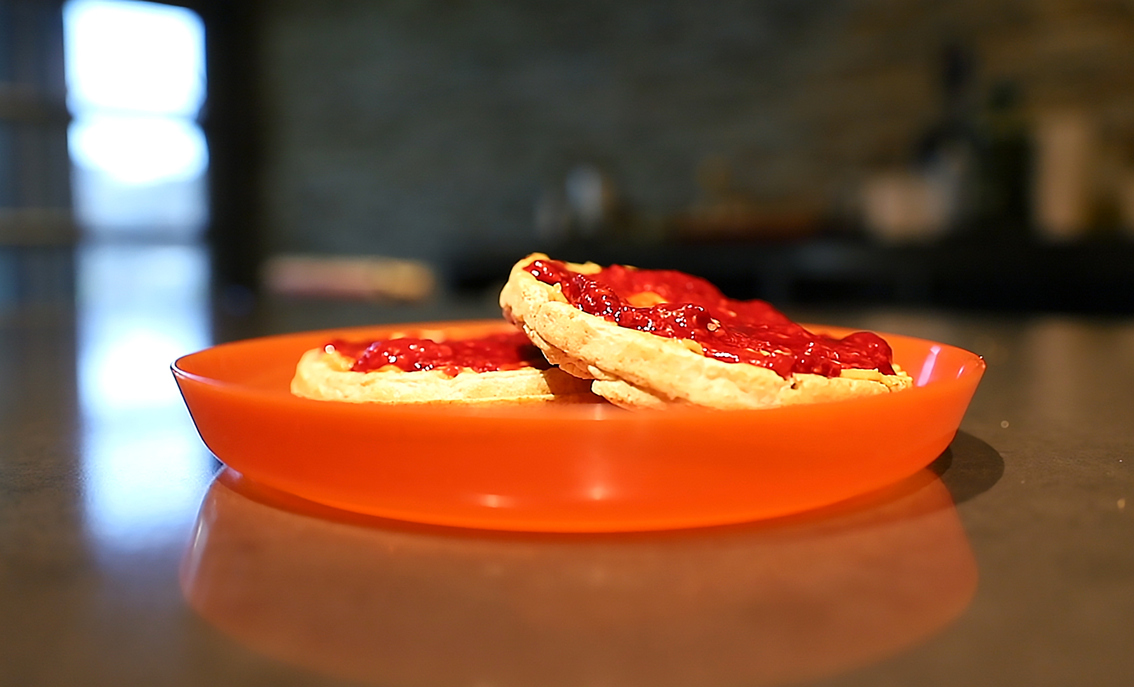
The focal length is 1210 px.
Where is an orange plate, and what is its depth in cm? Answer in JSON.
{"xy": [565, 446], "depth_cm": 25.2}
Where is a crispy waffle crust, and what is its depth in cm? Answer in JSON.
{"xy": [660, 359], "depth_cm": 30.0}
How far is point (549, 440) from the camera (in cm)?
25.2
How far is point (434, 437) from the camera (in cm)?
25.7
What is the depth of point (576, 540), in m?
0.26
